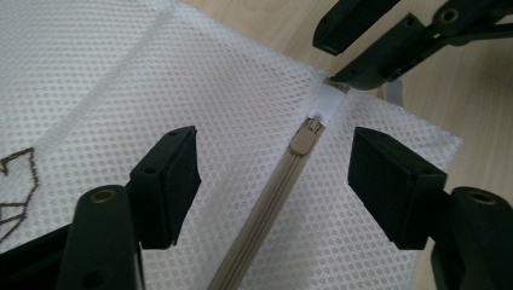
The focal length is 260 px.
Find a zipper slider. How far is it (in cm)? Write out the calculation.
Position in the image: (305, 138)
Opposite edges: (298, 130), (315, 142)
Size in the image = sqrt((315 - 298)^2 + (142 - 130)^2) = 21 px
Actual size: about 1.2 cm
Distance from the camera = focal length * actual size / size in the image = 260 * 1.2 / 21 = 14.9 cm
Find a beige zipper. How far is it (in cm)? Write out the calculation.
Position in the image: (255, 230)
Opposite edges: (258, 200), (279, 212)
Size in the image = sqrt((279 - 258)^2 + (212 - 200)^2) = 24 px
Actual size: about 1.3 cm
Distance from the camera = focal length * actual size / size in the image = 260 * 1.3 / 24 = 14.1 cm
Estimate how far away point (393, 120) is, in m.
0.16
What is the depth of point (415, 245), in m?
0.07
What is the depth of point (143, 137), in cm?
14.4
